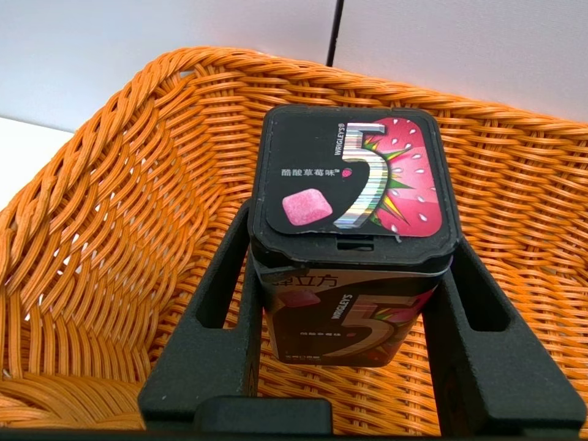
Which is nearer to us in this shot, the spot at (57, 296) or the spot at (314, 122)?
It's the spot at (314, 122).
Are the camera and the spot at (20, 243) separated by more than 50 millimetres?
Yep
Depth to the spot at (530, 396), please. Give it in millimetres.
Looks like 60 millimetres.
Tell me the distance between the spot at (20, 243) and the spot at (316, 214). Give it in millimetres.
Around 101 millimetres, point to point.
